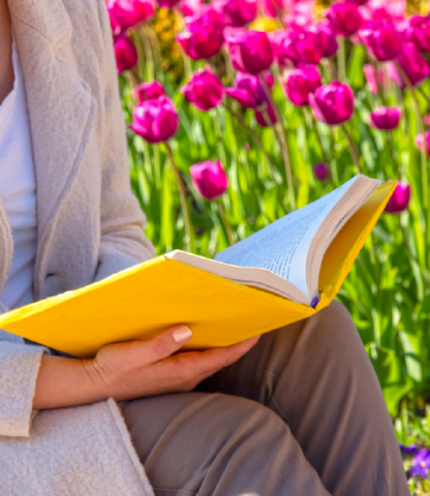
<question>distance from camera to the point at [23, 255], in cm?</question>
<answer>71.9</answer>
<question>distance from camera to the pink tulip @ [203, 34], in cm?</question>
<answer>109.4</answer>
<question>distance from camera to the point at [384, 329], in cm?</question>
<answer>94.6</answer>
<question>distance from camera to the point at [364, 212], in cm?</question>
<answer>63.4</answer>
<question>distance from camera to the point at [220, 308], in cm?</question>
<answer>53.7</answer>
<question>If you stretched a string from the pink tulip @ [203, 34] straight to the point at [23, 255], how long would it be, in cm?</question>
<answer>46.7</answer>
